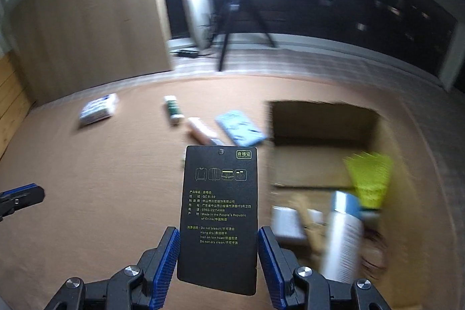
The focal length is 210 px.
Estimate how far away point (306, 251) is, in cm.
19.1
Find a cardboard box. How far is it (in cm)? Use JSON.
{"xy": [326, 133], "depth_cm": 25.2}
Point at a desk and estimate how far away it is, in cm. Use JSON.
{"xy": [100, 214], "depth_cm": 25.2}
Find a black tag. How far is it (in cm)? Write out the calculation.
Pixel: (218, 217)
Opposite edges: (180, 218), (257, 221)
Span in pixels = sqrt((257 - 180)**2 + (221 - 218)**2) = 77 px
Actual span ~ 5.0 cm
Depth = focal length * actual span / span in pixels = 210 * 5.0 / 77 = 13.6 cm
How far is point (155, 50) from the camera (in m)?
0.380
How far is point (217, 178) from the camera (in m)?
0.138
